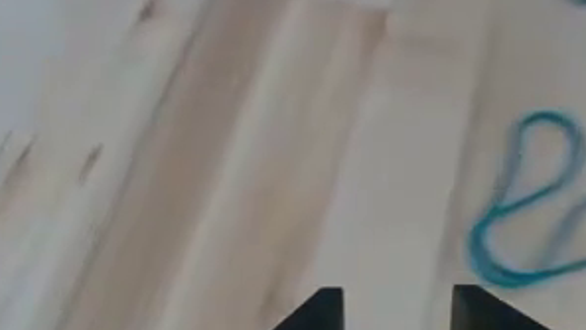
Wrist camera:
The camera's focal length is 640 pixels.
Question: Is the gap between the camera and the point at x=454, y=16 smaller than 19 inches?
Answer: yep

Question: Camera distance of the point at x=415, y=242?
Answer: around 228 millimeters

